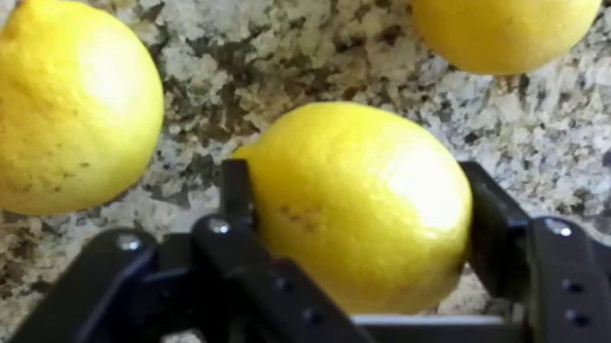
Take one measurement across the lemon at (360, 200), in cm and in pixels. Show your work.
Actual size ≈ 6.4 cm
Edge pixels: (270, 127), (458, 280)
Size in the image = √((458 − 270)² + (280 − 127)²) = 242 px
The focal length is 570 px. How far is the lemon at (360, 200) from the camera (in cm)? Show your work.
Distance from the camera = focal length × actual size ÷ size in the image = 570 × 6.4 ÷ 242 = 15.1 cm
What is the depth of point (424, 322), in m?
0.098
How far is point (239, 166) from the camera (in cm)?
15.5
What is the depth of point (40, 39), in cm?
15.6
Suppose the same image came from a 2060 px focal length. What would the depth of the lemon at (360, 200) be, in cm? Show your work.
Distance from the camera = focal length × actual size ÷ size in the image = 2060 × 6.4 ÷ 242 = 54.5 cm
